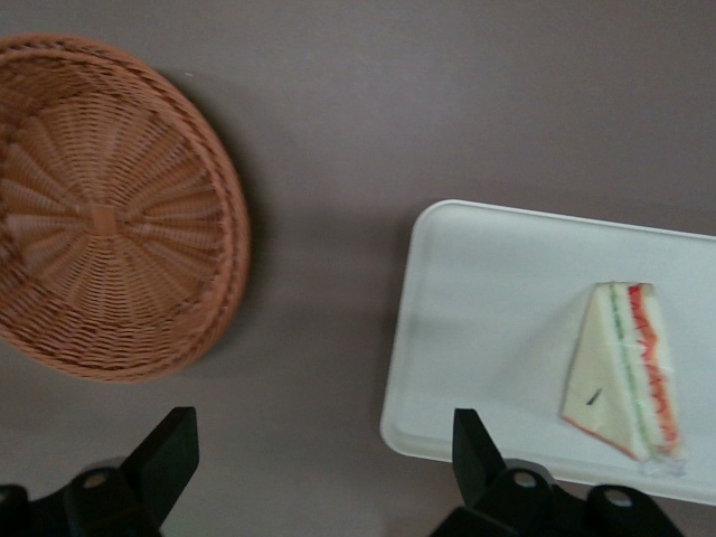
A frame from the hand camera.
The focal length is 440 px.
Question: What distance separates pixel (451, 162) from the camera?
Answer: Looks like 37.4 cm.

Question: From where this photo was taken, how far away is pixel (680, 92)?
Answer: Roughly 34.3 cm.

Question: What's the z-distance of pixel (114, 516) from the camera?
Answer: 8.6 cm from the camera.

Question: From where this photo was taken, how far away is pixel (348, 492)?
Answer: Around 48.2 cm.

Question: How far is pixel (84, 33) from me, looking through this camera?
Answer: It's about 36.9 cm away.

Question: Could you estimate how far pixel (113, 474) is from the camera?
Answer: Roughly 10.7 cm from the viewpoint.

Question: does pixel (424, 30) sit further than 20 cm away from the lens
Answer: Yes.

